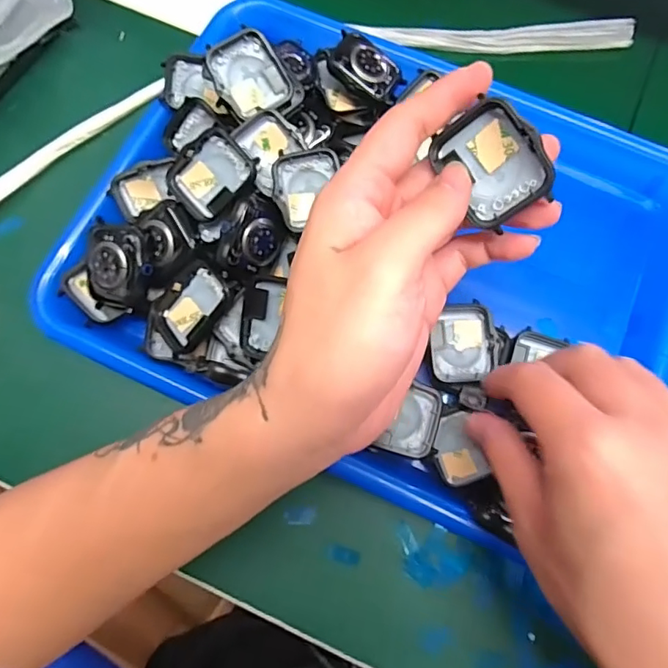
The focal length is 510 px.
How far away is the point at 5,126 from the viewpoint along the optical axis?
35.2 cm

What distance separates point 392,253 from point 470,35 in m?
0.268

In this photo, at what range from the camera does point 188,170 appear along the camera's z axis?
28.0 centimetres

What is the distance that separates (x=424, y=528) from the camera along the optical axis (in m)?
0.281

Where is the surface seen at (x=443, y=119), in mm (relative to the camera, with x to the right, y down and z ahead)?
(44, -85, 193)

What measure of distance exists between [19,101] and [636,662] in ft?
1.464

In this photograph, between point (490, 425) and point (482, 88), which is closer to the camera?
point (482, 88)

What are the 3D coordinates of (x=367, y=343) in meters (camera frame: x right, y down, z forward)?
(0.011, 0.003, 0.163)

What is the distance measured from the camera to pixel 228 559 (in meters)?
0.272

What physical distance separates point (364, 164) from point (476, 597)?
8.92 inches

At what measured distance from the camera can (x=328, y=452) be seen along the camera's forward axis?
196mm

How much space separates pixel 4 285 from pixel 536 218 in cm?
31.2

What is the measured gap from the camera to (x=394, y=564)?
274 millimetres

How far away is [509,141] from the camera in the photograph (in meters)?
0.192

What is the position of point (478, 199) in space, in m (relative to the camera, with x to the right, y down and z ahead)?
(0.059, -0.055, 0.202)

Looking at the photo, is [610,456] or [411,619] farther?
[411,619]

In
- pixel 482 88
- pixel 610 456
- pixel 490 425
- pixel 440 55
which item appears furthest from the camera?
pixel 440 55

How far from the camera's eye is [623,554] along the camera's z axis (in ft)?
0.543

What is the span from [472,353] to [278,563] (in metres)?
0.150

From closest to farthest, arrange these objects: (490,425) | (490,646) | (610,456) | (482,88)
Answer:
(610,456) → (482,88) → (490,425) → (490,646)

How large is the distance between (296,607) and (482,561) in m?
0.100

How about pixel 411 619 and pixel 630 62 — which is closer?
pixel 411 619

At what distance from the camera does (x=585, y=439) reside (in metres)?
0.175
